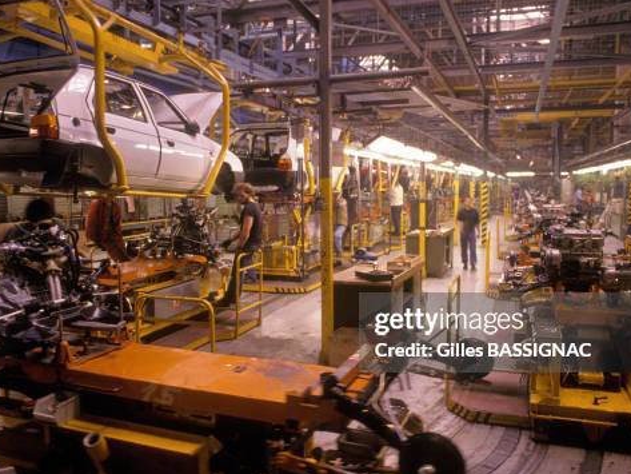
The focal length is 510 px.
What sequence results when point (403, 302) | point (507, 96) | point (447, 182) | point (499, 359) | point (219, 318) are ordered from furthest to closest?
point (447, 182), point (507, 96), point (219, 318), point (403, 302), point (499, 359)

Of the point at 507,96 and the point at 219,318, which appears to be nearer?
the point at 219,318

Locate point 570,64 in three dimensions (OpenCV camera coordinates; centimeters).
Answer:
(435, -295, 902)

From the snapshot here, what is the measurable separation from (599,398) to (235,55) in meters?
7.42

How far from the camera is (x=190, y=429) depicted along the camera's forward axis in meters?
3.16

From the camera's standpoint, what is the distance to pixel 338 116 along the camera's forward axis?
10.9m

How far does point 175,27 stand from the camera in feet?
23.9

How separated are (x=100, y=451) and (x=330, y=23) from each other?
4866mm

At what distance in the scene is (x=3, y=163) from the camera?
3.86 metres

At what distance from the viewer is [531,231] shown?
357 inches

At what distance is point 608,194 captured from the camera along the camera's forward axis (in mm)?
27579

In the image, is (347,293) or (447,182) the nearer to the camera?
(347,293)

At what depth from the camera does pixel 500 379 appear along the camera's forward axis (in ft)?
18.1

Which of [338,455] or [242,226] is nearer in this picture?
[338,455]

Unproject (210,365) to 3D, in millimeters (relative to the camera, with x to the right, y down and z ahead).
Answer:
(-698, 846, 3318)

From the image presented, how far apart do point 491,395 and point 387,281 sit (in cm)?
156

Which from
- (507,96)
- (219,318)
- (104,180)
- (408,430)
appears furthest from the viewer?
(507,96)

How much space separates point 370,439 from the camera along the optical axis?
284 cm

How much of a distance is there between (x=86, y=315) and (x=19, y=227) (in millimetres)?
977

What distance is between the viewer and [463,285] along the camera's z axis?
1065 cm

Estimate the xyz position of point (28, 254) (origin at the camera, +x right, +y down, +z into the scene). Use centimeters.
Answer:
(-219, 13, 377)

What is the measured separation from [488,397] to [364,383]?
2.70 meters

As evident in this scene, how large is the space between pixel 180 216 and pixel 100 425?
219 inches
